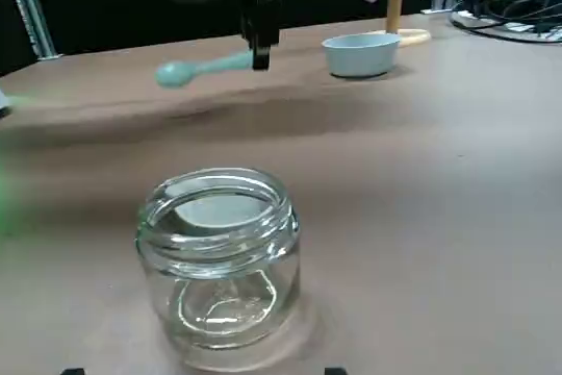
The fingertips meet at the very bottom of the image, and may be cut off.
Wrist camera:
**How long is a straight line from the fingertips to the jar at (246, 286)?**
approximately 3.0 inches

